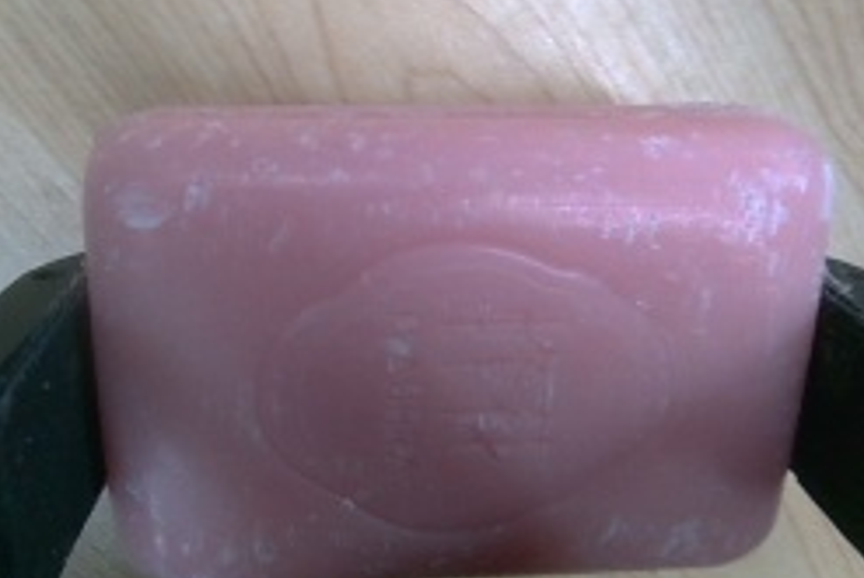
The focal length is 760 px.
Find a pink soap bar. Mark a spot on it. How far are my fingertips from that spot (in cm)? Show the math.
Where the fingertips would meet: pixel (457, 310), depth ≈ 11.2 cm
Pink soap bar: pixel (452, 313), depth ≈ 6.8 cm
Forward = object depth - fingertip depth = 6.8 - 11.2 = -4.4 cm
Right of the fingertips ≈ -0.4 cm
Down from the fingertips ≈ -0.2 cm
Straight-line distance = √(forward² + right² + down²) = √((-4.4)² + (-0.4)² + (-0.2)²) = 4.4 cm
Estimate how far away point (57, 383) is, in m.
0.070
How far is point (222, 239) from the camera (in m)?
0.066
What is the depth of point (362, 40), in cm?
10.6
